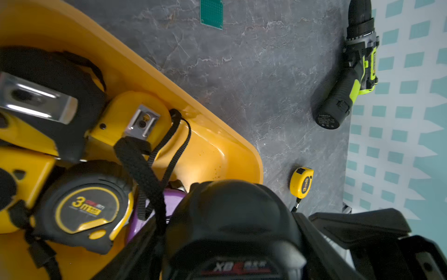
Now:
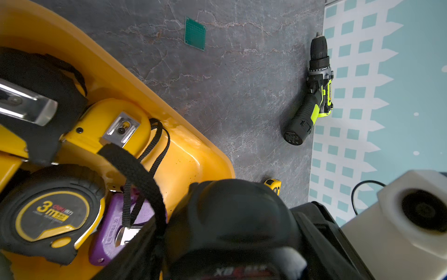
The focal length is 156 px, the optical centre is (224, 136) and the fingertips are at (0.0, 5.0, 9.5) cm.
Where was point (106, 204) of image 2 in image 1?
[135, 198]
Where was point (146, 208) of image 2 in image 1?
[172, 201]
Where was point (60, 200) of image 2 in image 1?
[92, 195]
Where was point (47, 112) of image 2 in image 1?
[69, 109]
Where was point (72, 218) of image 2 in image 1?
[104, 212]
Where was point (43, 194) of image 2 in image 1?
[76, 190]
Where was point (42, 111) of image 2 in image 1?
[64, 109]
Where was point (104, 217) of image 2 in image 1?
[134, 210]
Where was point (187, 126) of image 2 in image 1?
[207, 115]
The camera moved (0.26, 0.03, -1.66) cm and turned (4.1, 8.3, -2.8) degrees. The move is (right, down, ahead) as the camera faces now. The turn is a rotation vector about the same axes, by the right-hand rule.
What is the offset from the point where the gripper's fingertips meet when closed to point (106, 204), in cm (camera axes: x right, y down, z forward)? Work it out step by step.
Match in image 1: (135, 198)
Lens distortion: small
With the camera's turn undone = (135, 198) rotated by (-4.1, -8.3, 2.8) degrees = (95, 213)
Shift in x = 95 - 106 = -11 px
Pixels from centre = 95 - 224 = -129 px
Depth = (focal length * move right - pixels from centre * move ahead) / shift = (156 * 0.26 - (-129) * (-1.66)) / (-11) = (40.56 - 214.14) / (-11) = -173.58 / (-11) = 15.8 cm
Right of the camera ~ -12.0 cm
Down from the camera ~ 6.3 cm
Offset = (right, down, depth) - fingertips = (-12.0, 6.3, 15.8) - (0.0, 5.0, 9.5) = (-12.0, 1.3, 6.3) cm
Is that point where the fingertips would close? no
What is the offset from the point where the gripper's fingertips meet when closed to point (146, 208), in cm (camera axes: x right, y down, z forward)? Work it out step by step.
Match in image 1: (172, 201)
Lens distortion: small
With the camera's turn undone = (172, 201) rotated by (-4.1, -8.3, 2.8) degrees = (139, 216)
Shift in y = 216 - 208 = 8 px, too small to triangulate
Depth by eye ~ 17.0 cm
Right of the camera ~ -8.5 cm
Down from the camera ~ 7.3 cm
Offset = (right, down, depth) - fingertips = (-8.5, 7.3, 17.0) - (0.0, 5.0, 9.5) = (-8.5, 2.3, 7.5) cm
Is that point where the fingertips would close? no
